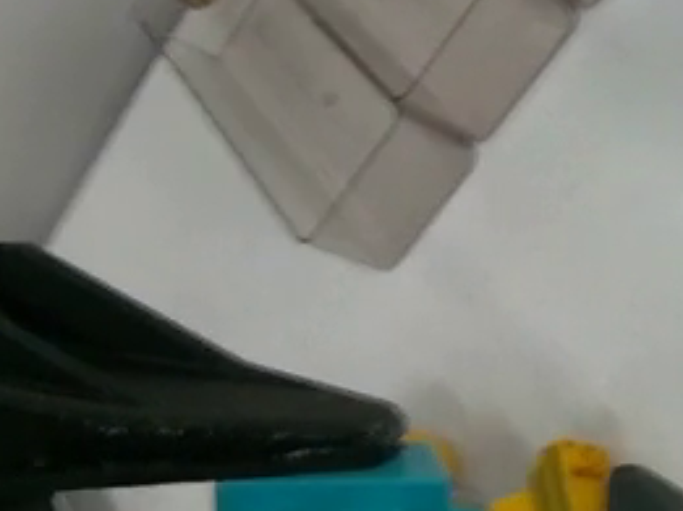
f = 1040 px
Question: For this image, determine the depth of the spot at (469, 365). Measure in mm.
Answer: 471 mm

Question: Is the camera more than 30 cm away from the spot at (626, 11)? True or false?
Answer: True

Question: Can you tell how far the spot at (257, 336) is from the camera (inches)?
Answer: 22.7 in

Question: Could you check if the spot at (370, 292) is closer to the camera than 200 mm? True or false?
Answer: False

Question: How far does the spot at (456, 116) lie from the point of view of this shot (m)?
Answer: 0.477 m

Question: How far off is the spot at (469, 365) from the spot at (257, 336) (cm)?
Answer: 14.9 cm

